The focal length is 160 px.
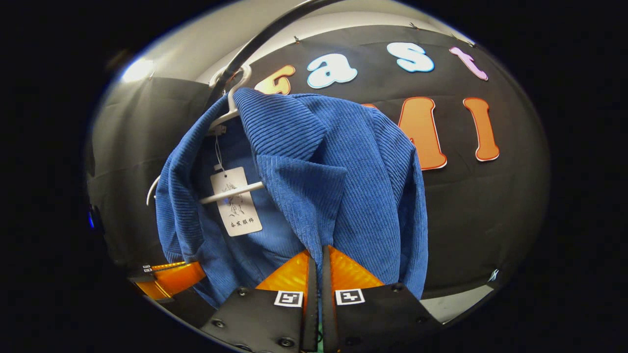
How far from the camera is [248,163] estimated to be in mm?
180

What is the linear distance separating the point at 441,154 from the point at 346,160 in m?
0.545

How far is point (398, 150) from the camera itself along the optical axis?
157 mm

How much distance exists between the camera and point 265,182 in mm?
121

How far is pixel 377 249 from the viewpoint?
0.151 m

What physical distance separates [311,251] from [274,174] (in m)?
0.077

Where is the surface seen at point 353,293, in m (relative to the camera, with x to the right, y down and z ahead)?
(0.020, 0.069, 0.062)

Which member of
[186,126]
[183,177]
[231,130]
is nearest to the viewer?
[183,177]

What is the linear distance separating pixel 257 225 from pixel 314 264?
4.09 inches

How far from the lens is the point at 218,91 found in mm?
166

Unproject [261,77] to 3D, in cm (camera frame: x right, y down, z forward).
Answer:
(-32.2, -70.0, 70.9)

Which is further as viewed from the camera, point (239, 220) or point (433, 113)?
point (433, 113)

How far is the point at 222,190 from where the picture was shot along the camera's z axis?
0.173 meters

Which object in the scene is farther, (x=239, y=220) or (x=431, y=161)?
(x=431, y=161)

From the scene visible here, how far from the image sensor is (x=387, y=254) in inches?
5.95

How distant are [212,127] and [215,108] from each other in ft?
0.088

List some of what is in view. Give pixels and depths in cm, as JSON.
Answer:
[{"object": "pale paper tag", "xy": [236, 201], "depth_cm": 17.6}]

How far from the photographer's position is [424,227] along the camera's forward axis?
16.5 centimetres
